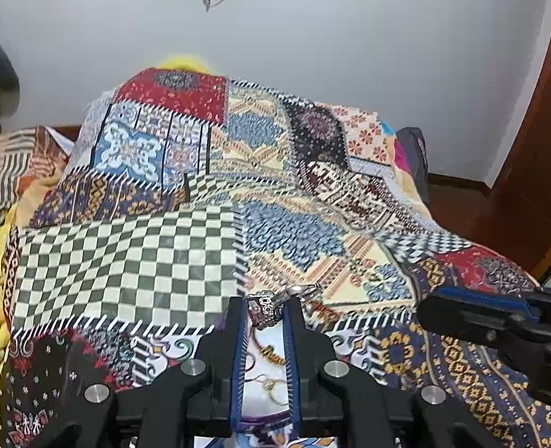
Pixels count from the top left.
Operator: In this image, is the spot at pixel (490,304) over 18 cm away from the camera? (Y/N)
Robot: N
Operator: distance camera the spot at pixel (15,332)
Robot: ~21.3 cm
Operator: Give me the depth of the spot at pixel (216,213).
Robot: ~33.5 cm
